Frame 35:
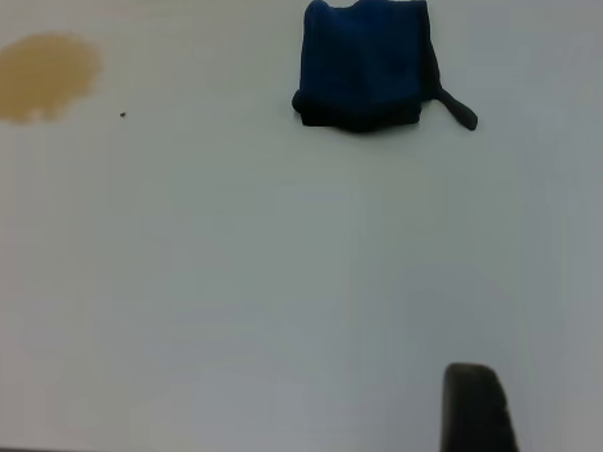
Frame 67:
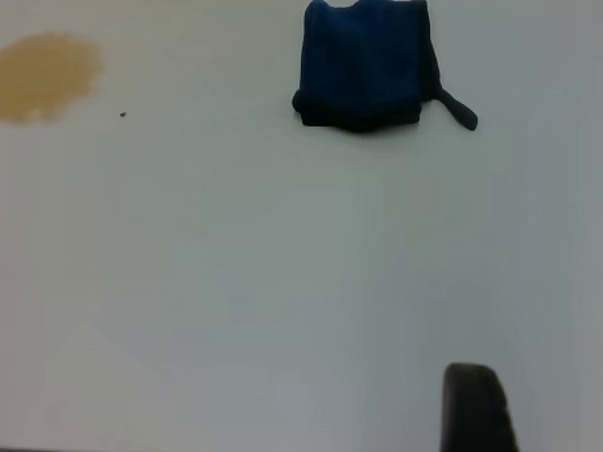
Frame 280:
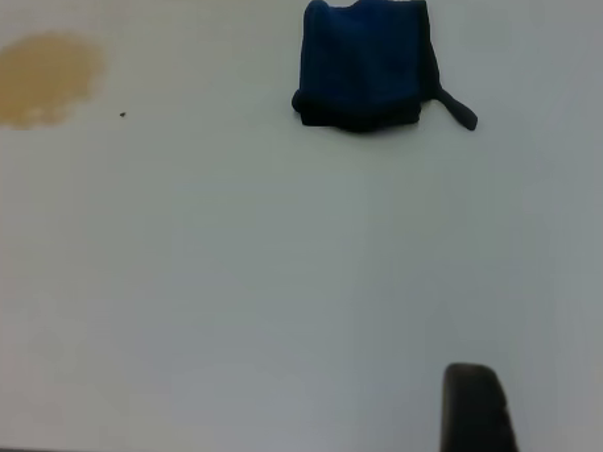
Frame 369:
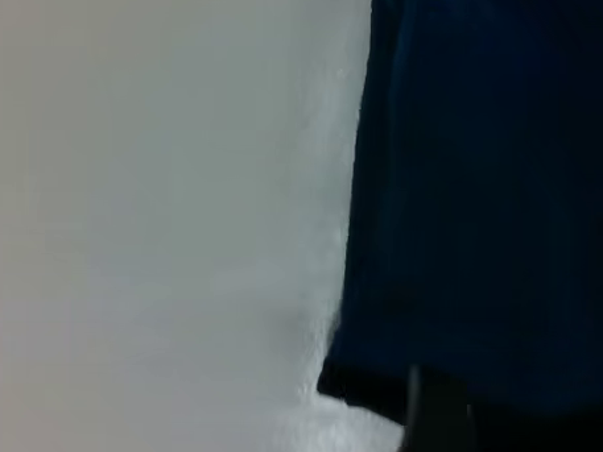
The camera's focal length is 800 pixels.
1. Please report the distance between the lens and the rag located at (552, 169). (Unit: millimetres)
The rag located at (552, 169) sits about 196 mm away.
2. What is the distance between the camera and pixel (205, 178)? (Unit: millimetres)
About 227 mm from the camera.
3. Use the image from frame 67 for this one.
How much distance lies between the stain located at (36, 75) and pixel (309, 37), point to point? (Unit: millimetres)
roughly 211 mm
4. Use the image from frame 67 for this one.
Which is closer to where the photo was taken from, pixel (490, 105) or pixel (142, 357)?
pixel (142, 357)
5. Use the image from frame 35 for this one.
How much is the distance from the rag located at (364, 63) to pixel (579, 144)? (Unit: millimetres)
Best guess: 166 mm.
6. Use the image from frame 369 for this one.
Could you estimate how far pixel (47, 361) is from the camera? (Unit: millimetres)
Roughly 239 mm from the viewpoint.
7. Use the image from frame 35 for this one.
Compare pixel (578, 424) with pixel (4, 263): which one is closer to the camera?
Pretty sure it's pixel (578, 424).
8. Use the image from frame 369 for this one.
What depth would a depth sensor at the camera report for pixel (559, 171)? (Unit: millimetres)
It's roughly 196 mm from the lens.
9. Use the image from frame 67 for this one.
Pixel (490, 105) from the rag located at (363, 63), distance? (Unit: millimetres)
I get 101 mm.
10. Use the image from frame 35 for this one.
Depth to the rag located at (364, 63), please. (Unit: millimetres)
Maybe 580 mm.
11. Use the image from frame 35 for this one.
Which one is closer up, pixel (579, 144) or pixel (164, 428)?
Pixel (164, 428) is in front.
